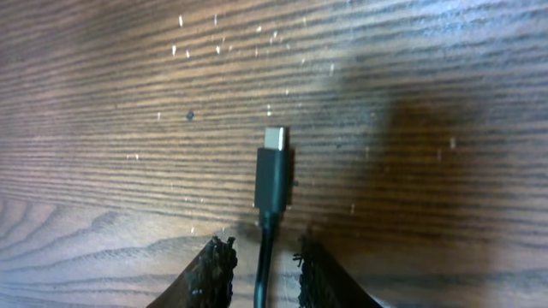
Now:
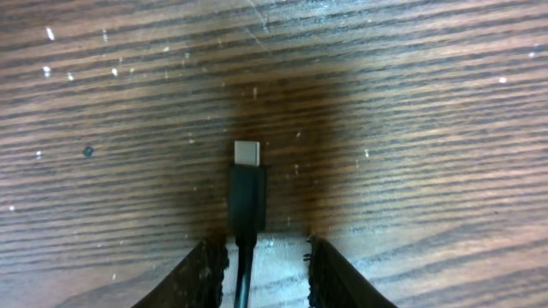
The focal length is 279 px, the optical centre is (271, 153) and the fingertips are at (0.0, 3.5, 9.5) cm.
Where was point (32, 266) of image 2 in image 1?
[141, 206]
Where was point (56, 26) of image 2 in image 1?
[185, 15]
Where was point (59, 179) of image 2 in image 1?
[168, 137]
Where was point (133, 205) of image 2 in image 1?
[214, 167]
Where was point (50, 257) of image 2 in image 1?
[153, 202]
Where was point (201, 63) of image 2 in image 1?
[286, 41]
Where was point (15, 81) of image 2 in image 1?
[154, 58]
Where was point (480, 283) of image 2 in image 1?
out of view
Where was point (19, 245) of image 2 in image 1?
[136, 187]
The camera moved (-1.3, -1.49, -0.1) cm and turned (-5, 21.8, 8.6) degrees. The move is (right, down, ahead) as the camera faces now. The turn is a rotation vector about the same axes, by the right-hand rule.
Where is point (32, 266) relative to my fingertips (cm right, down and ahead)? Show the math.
In image 1: (141, 206)
Lens distortion: small
With the camera's turn undone = (141, 206) rotated by (5, -21.8, -8.6) degrees = (-9, 227)
Disparity in x = -9 - 32 = -41 px
Pixels from centre = -9 - 271 = -280 px
Depth = (focal length · move right - pixels from centre · move ahead) / disparity = (279 · (-1.3) - (-280) · (-0.1)) / (-41) = (-362.7 - 28) / (-41) = -390.7 / (-41) = 9.5 cm
Right of the camera = (x - centre x) · depth / focal length = (32 - 271) · 9.5 / 279 = -8.1 cm
Down from the camera = (y - centre y) · depth / focal length = (266 - 153) · 9.5 / 279 = 3.8 cm
Offset = (right, down, depth) - fingertips = (-8.1, 3.8, 9.5) - (0.0, 3.5, 9.5) = (-8.1, 0.3, 0.0) cm
Between the fingers? no
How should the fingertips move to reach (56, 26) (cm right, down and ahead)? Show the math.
In image 1: (185, 15)
Lens distortion: small
With the camera's turn undone = (185, 15) rotated by (5, -21.8, -8.6) degrees = (5, -29)
Disparity in y = -29 - 26 = -55 px
Pixels from centre = -29 - 153 = -182 px
Depth = (focal length · move down - pixels from centre · move ahead) / disparity = (279 · (-1.49) - (-182) · (-0.1)) / (-55) = (-415.71 - 18.2) / (-55) = -433.91 / (-55) = 7.9 cm
Right of the camera = (x - centre x) · depth / focal length = (56 - 271) · 7.9 / 279 = -6.1 cm
Down from the camera = (y - centre y) · depth / focal length = (26 - 153) · 7.9 / 279 = -3.6 cm
Offset = (right, down, depth) - fingertips = (-6.1, -3.6, 7.9) - (0.0, 3.5, 9.5) = (-6.1, -7.1, -1.6) cm
Between the fingers? no
